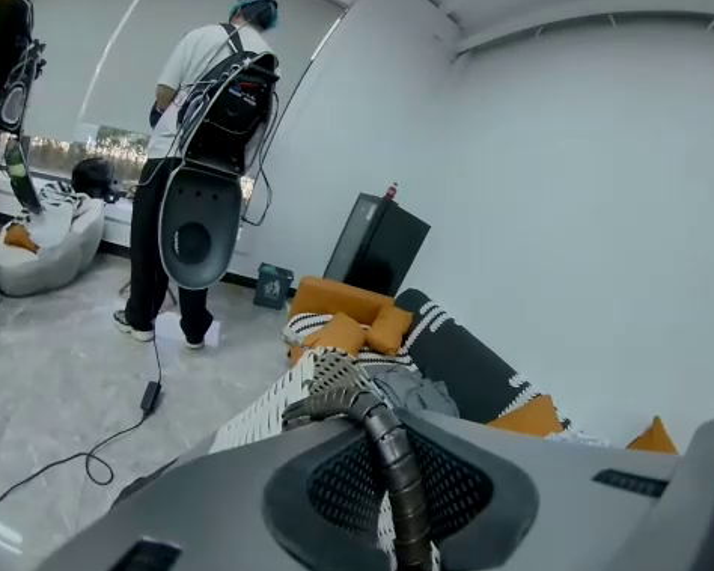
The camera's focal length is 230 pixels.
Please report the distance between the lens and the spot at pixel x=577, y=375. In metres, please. 0.50 m.
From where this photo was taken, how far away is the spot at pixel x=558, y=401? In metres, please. 0.52 m.
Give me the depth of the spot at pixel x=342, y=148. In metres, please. 1.57 m.
